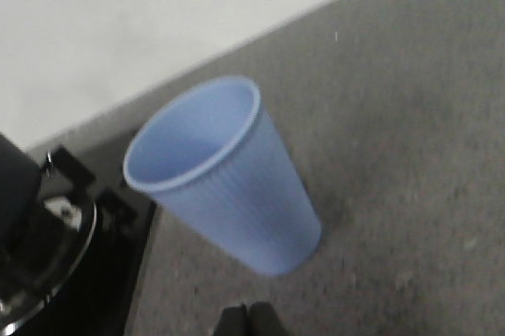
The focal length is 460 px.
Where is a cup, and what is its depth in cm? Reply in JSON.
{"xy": [227, 154], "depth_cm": 20.1}
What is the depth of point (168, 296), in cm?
32.9
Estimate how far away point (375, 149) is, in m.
0.323
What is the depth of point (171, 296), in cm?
32.7
